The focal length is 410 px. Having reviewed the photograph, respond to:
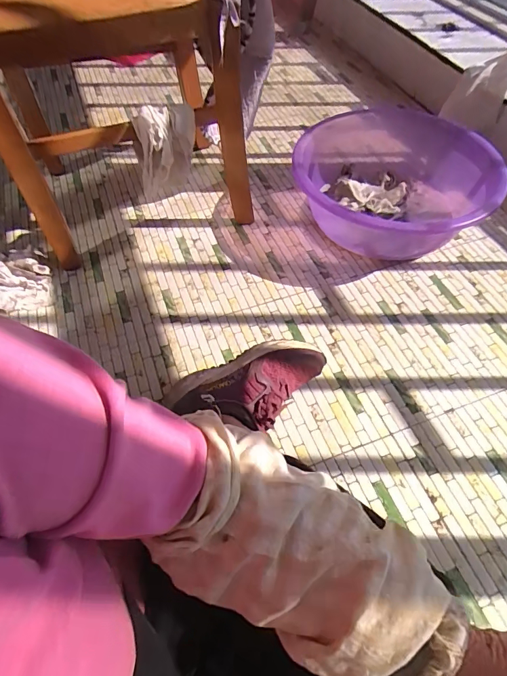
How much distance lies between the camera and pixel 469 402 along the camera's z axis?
25.20 inches

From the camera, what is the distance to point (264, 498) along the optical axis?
25.6cm

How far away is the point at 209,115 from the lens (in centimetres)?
69.3

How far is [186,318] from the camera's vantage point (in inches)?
29.20

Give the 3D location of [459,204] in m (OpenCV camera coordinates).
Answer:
(0.433, -0.281, 0.864)

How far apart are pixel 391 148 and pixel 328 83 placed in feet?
1.370

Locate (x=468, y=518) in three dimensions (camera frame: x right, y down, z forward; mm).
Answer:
(284, 240, 543)

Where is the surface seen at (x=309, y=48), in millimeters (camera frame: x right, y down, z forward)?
(198, -1030, 1457)

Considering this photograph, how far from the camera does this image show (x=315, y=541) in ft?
0.857

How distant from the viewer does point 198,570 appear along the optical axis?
10.61 inches

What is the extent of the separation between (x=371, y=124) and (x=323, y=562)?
3.399ft

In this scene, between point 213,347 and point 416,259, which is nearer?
point 213,347

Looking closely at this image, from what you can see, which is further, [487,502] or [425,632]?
[487,502]

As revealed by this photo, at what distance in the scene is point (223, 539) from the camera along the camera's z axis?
259 millimetres

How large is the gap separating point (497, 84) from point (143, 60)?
1057 millimetres

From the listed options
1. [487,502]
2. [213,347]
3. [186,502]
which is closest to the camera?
[186,502]

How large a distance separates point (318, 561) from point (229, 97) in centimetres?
75.7

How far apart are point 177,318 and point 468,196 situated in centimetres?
64.9

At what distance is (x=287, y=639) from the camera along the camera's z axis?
265 mm

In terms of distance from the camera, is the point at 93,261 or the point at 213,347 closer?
the point at 213,347

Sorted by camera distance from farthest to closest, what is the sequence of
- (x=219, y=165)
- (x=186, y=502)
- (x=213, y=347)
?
(x=219, y=165) → (x=213, y=347) → (x=186, y=502)

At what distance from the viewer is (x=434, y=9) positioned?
116.6cm

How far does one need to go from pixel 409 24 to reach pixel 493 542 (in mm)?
1351
